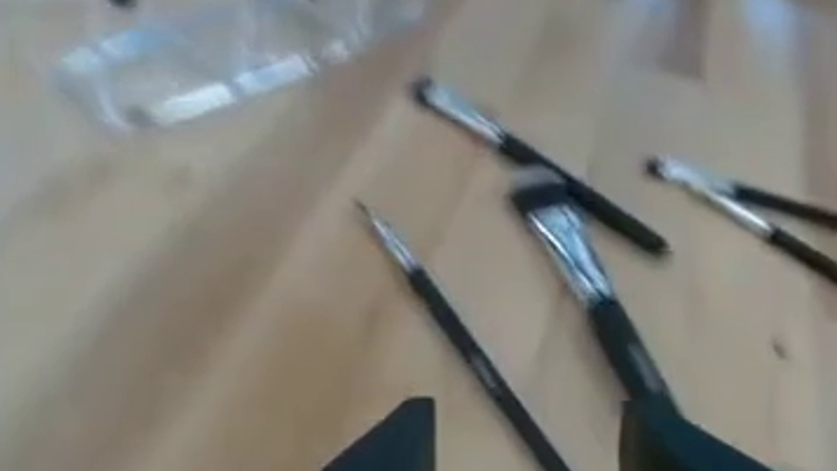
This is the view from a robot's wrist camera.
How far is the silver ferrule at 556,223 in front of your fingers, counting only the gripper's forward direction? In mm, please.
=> About 181 mm
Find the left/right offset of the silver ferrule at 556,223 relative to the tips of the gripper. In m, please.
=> Right: 0.023 m
